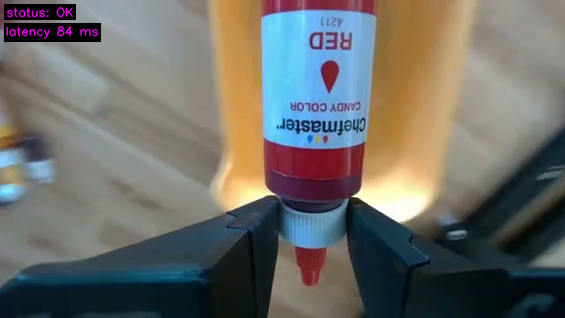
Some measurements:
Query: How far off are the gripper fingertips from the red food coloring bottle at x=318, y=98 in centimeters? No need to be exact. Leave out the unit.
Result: 5
